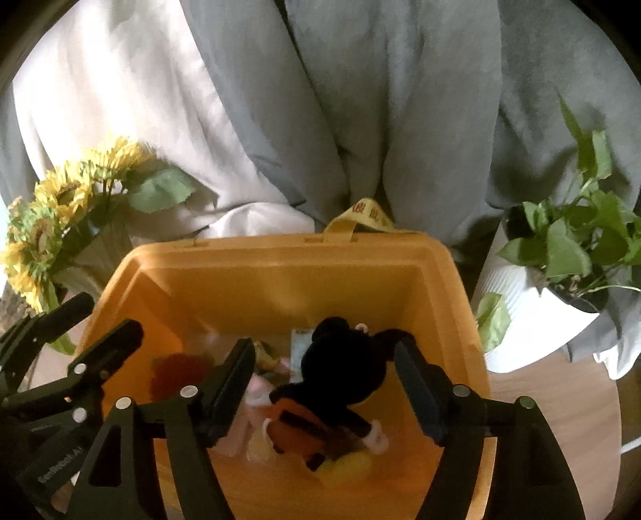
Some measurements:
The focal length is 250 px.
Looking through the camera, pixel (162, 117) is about 20.2 centimetres away.
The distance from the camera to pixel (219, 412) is 6.6 centimetres.
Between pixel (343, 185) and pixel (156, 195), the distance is 23.3 centimetres.
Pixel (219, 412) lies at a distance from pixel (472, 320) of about 13.6 centimetres.
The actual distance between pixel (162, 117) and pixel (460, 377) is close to 37.4 centimetres.
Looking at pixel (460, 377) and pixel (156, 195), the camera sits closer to pixel (460, 377).
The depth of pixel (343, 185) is 28.2 centimetres.
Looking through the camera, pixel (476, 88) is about 12.4 centimetres away.
